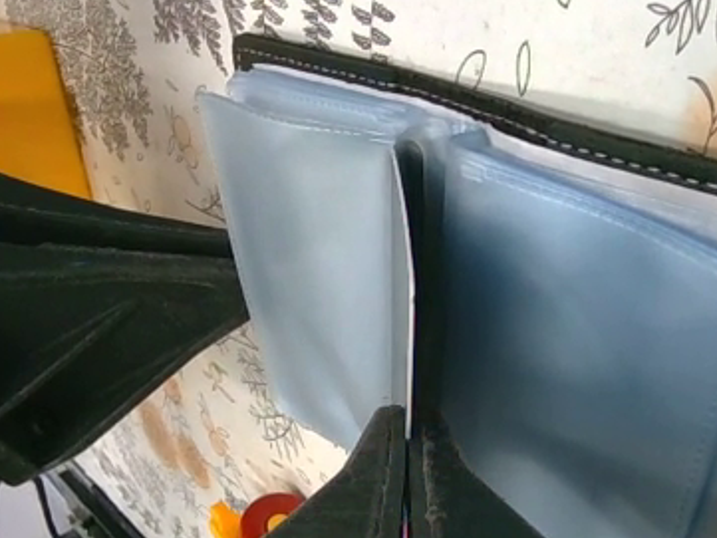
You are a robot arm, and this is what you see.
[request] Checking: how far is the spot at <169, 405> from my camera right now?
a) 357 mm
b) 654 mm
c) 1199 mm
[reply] a) 357 mm
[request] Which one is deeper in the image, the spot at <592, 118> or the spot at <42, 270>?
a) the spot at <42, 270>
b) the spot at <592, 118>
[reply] a) the spot at <42, 270>
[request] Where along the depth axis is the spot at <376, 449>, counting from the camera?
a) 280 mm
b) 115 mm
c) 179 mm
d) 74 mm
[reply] b) 115 mm
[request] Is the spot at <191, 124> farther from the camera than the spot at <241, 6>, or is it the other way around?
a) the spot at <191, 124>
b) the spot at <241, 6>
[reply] a) the spot at <191, 124>
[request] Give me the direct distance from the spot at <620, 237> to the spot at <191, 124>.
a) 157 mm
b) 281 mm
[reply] a) 157 mm
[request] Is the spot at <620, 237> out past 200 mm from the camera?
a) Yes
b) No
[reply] b) No
